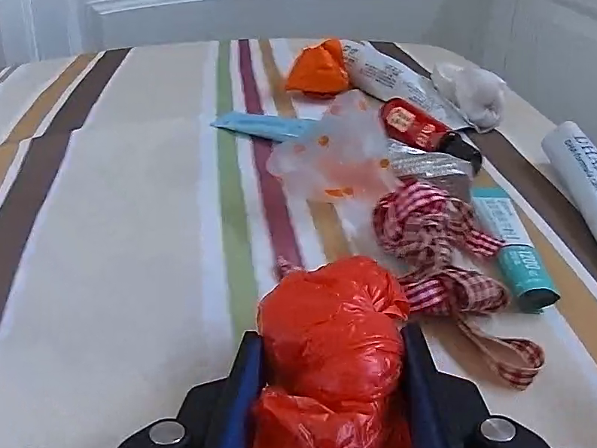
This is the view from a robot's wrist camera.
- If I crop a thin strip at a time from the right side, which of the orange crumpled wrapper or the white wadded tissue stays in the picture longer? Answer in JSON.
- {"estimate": "the orange crumpled wrapper"}
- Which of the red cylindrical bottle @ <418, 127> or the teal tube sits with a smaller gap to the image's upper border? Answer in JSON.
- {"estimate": "the red cylindrical bottle"}
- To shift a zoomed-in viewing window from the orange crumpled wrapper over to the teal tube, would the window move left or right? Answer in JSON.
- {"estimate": "right"}
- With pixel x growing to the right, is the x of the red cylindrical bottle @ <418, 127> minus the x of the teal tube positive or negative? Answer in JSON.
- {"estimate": "negative"}
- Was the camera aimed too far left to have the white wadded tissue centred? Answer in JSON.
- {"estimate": "yes"}
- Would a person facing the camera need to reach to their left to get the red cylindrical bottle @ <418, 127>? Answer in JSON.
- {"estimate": "yes"}
